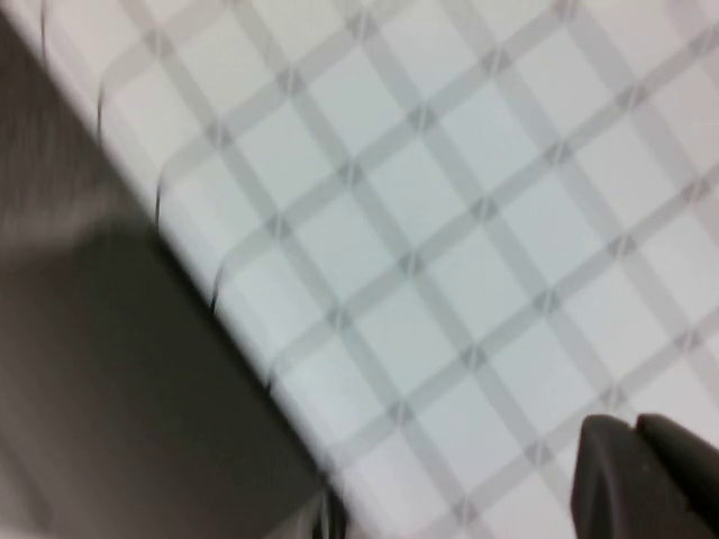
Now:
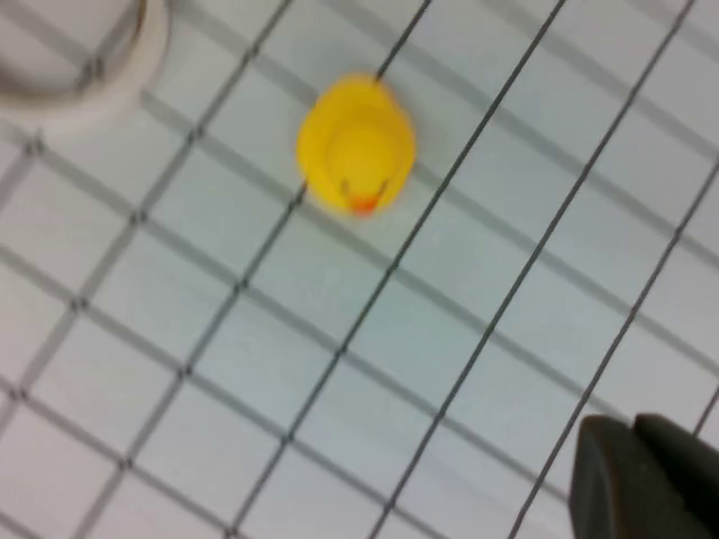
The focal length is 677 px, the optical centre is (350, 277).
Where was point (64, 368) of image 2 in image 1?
[521, 214]
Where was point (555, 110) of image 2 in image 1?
out of view
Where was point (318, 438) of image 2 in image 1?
[709, 356]
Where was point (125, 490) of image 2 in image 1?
[533, 329]
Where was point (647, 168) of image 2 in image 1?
out of view
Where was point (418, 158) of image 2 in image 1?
out of view
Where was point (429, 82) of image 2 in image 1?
out of view
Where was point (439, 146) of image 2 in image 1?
out of view
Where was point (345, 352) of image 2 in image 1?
out of view
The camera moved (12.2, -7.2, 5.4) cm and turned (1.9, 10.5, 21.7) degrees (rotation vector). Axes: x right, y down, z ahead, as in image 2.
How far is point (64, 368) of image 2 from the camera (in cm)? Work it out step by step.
Match in image 1: (521, 214)
Lens distortion: small
With the camera's turn undone = (521, 214) rotated by (-1.9, -10.5, -21.7) degrees = (366, 203)
Shift in x = 366 - 64 = 302 px
Pixels from centre = 366 - 350 = 16 px
Depth = (focal length * move right - pixels from centre * move ahead) / shift = (677 * 12.2 - 16 * 5.4) / 302 = (8259.4 - 86.4) / 302 = 8173 / 302 = 27.1 cm
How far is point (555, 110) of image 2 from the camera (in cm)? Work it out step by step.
Match in image 1: out of view, so can't triangulate
Depth by eye ~ 30.6 cm
